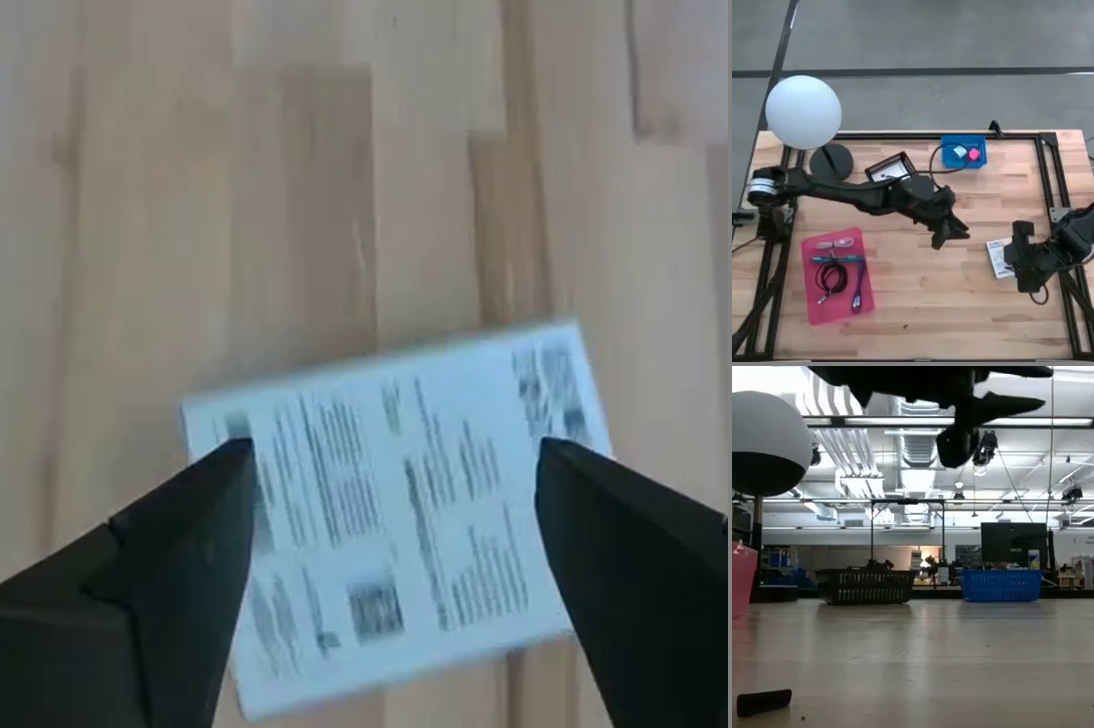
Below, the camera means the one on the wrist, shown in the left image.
What forward distance along the approach axis separates the fingertips from the packet at 401,514, in centimetres? No need to be exact.
roughly 6cm
State the up/down offset of the packet at 401,514 from the gripper's pointing line in the gripper frame. Report lengths in centimetres. No need to be exact.
down: 5cm
